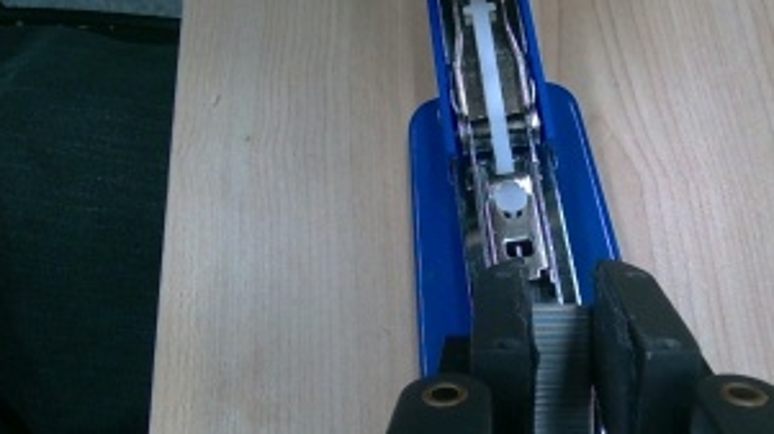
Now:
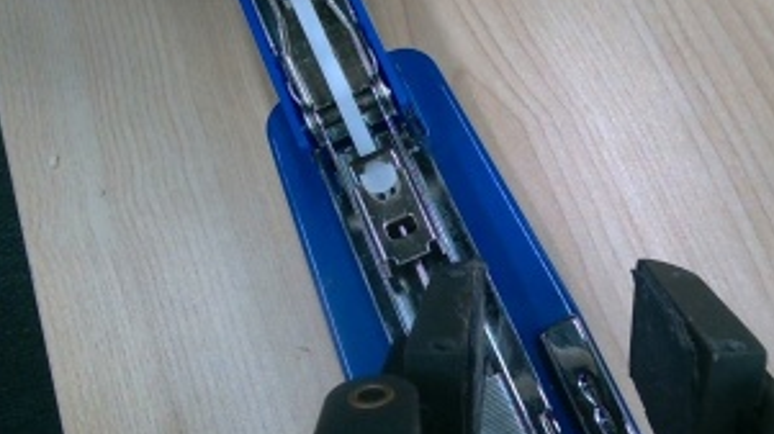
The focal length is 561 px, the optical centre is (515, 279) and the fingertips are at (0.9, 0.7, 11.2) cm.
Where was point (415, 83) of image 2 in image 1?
[556, 117]
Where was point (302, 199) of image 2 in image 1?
[425, 193]
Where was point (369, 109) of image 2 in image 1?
[515, 132]
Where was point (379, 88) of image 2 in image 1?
[532, 118]
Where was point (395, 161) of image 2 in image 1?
[528, 187]
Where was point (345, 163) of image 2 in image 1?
[481, 175]
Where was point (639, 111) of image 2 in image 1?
[752, 199]
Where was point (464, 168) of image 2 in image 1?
[580, 204]
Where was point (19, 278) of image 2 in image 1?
[150, 206]
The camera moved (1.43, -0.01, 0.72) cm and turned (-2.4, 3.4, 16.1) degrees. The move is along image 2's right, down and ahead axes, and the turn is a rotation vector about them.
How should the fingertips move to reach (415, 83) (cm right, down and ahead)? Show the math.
Match in image 1: (556, 117)
Lens distortion: small
Without the rotation = (556, 117) rotated by (2.4, -3.4, -16.1) degrees = (473, 91)
Disparity in x = 473 - 415 = 58 px
Pixels from centre = 473 - 515 = -42 px
Depth = (focal length * move right - pixels from centre * move ahead) / disparity = (561 * 1.43 - (-42) * 0.72) / 58 = (802.23 - (-30.24)) / 58 = 832.47 / 58 = 14.4 cm
Right of the camera = (x - centre x) * depth / focal length = (415 - 515) * 14.4 / 561 = -2.6 cm
Down from the camera = (y - centre y) * depth / focal length = (83 - 279) * 14.4 / 561 = -5.0 cm
Offset = (right, down, depth) - fingertips = (-2.6, -5.0, 14.4) - (0.9, 0.7, 11.2) = (-3.5, -5.7, 3.2) cm
Between the fingers? no
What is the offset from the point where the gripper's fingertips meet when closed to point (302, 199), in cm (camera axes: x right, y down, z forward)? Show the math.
Match in image 1: (425, 193)
Lens distortion: small
Without the rotation = (425, 193) rotated by (2.4, -3.4, -16.1) degrees = (366, 202)
Disparity in x = 366 - 302 = 64 px
Pixels from centre = 366 - 515 = -149 px
Depth = (focal length * move right - pixels from centre * move ahead) / disparity = (561 * 1.43 - (-149) * 0.72) / 64 = (802.23 - (-107.28)) / 64 = 909.51 / 64 = 14.2 cm
Right of the camera = (x - centre x) * depth / focal length = (302 - 515) * 14.2 / 561 = -5.4 cm
Down from the camera = (y - centre y) * depth / focal length = (199 - 279) * 14.2 / 561 = -2.0 cm
Offset = (right, down, depth) - fingertips = (-5.4, -2.0, 14.2) - (0.9, 0.7, 11.2) = (-6.3, -2.7, 3.0) cm
Between the fingers? no
